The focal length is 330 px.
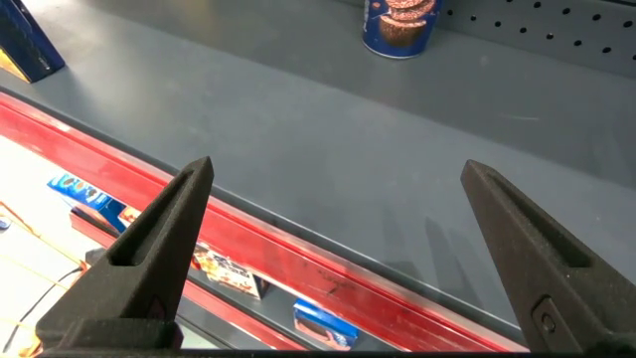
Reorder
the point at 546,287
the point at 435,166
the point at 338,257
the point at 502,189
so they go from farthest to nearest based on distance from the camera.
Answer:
1. the point at 435,166
2. the point at 338,257
3. the point at 502,189
4. the point at 546,287

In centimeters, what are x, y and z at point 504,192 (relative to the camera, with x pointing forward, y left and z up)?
(10.4, -6.1, -0.4)

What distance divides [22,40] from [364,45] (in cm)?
32.4

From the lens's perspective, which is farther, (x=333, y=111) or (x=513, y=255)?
(x=333, y=111)

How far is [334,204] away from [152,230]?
16.5cm

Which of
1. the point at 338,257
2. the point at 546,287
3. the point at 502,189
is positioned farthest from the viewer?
the point at 338,257

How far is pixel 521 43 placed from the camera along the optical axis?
1.194 ft

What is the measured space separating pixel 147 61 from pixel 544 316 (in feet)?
1.255

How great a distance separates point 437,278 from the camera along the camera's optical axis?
21.4 cm

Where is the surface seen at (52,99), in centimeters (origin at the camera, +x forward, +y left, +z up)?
(29.4, 24.3, 7.3)

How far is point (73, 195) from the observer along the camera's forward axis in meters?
0.599

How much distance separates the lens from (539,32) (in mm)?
350

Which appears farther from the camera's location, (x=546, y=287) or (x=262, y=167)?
(x=262, y=167)

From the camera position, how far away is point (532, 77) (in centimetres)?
35.5

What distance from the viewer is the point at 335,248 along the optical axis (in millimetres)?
226

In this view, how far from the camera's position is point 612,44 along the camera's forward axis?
0.333 meters

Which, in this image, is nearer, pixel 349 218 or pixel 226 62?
pixel 349 218

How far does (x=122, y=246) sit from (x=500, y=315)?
0.214 meters

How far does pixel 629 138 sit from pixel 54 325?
1.413ft

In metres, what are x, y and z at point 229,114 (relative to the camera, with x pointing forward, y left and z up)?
(0.294, 0.080, 0.059)

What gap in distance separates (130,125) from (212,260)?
1.101 feet

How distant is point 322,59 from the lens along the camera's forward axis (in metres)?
0.353

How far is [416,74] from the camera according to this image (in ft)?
1.130
